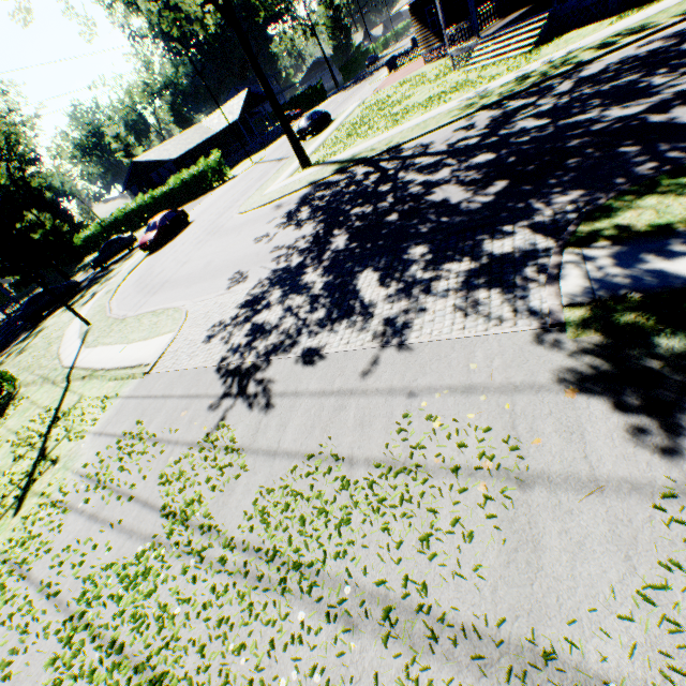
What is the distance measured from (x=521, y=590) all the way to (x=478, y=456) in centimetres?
122

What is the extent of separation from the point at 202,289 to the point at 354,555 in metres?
11.8

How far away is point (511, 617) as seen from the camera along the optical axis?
9.14 ft

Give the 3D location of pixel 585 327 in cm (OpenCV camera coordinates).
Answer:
(306, -20, 432)

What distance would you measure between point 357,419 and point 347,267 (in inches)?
186

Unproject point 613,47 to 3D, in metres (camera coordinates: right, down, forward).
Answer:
(8.71, -9.50, 11.04)

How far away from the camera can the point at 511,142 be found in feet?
31.6

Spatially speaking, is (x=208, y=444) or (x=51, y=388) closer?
(x=208, y=444)

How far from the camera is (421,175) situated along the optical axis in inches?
436

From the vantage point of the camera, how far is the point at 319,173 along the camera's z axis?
18.1 meters

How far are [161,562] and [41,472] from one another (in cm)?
608

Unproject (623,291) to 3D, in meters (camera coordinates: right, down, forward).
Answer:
(3.59, -0.67, 4.39)

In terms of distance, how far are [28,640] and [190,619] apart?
3032mm

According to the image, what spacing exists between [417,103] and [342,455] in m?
21.9

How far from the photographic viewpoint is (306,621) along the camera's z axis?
3.46 metres

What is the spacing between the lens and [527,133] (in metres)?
9.54

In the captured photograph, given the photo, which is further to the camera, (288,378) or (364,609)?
(288,378)

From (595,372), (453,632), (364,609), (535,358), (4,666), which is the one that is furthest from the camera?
(4,666)

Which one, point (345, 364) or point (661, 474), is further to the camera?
point (345, 364)

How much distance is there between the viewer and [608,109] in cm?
833

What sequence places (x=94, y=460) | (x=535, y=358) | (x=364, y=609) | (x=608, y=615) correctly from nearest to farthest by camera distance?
1. (x=608, y=615)
2. (x=364, y=609)
3. (x=535, y=358)
4. (x=94, y=460)

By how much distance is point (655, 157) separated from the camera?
6.18m

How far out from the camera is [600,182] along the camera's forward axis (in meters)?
6.37
